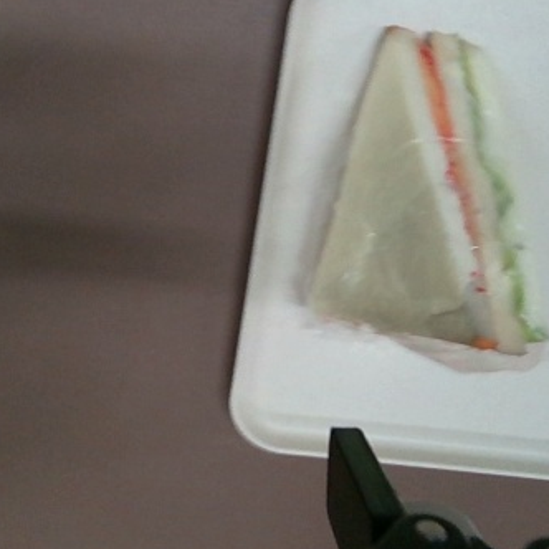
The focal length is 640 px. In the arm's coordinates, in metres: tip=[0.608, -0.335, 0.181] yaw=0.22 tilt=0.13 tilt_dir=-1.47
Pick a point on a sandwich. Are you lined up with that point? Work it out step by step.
Sandwich: at (422, 257)
Going straight down, the gripper lands at: (177, 231)
Error right in the picture ~ 0.109 m
Error up in the picture ~ 0.004 m
Picture right, in the arm's axes = (cos(yaw), sin(yaw)) = (cos(0.22), sin(0.22)) = (0.976, 0.218)
Picture up, in the arm's axes = (-sin(yaw), cos(yaw)) = (-0.218, 0.976)
Move = error right * picture right + error up * picture up = 0.109 * (0.976, 0.218) + 0.004 * (-0.218, 0.976) = (0.106, 0.028) m
Goal = tip + move = (0.608, -0.335) + (0.106, 0.028) = (0.714, -0.307) m
Distance to move = sqrt(0.106**2 + 0.028**2) = 0.110 m
Lined up (within 0.02 m)? 0.110 >= 0.02, so no
